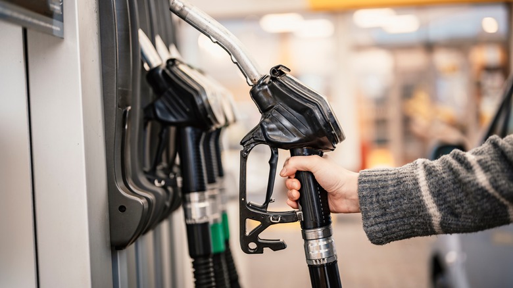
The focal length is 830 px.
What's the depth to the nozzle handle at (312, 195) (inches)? ~40.5 in.
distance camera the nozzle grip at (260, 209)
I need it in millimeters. ~1048 mm.
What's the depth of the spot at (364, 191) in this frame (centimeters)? ~106.9 cm.
